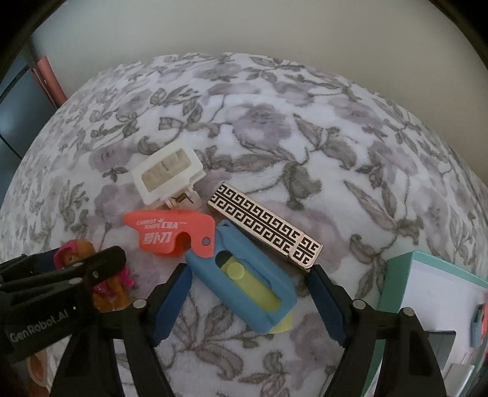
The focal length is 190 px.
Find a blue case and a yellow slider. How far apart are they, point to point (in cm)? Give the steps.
Blue case: pixel (229, 239), depth: about 11.1 cm
Yellow slider: pixel (236, 272), depth: about 10.2 cm
Offset in the image plane: about 1.8 cm
Depth offset = 11.1 - 10.2 = 0.9 cm
Distance = sqrt(offset in the image plane^2 + depth offset^2) = sqrt(1.8^2 + 0.9^2) = 2.0 cm
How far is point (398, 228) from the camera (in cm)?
12.4
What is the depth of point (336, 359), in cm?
9.3
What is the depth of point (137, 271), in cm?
12.1
